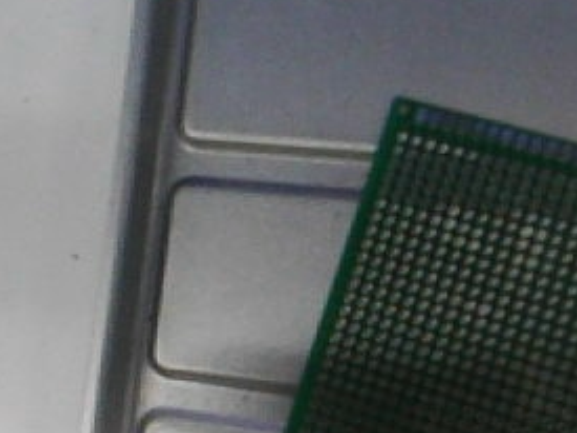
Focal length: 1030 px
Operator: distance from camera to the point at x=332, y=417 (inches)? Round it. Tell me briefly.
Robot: The point at x=332, y=417 has a depth from the camera of 7 in.
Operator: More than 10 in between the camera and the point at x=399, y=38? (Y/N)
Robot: N.
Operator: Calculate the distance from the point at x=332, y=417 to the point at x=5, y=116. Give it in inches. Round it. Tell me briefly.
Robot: Going straight from the point at x=332, y=417 to the point at x=5, y=116 covers 4 in.
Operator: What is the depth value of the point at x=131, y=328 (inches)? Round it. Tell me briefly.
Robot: The estimated depth of the point at x=131, y=328 from the camera is 8 in.
